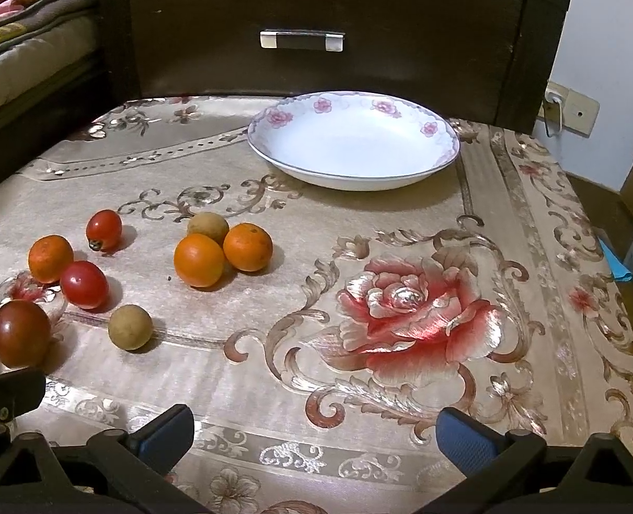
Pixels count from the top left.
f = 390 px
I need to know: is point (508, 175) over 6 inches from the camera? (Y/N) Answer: Y
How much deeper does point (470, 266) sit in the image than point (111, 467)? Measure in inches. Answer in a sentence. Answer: That's about 7.0 inches.
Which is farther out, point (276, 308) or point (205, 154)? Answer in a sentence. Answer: Point (205, 154) is the farther one.
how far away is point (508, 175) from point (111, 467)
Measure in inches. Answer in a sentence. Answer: It comes to 14.7 inches.
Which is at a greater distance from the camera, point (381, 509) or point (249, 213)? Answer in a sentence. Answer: The farther one is point (249, 213).
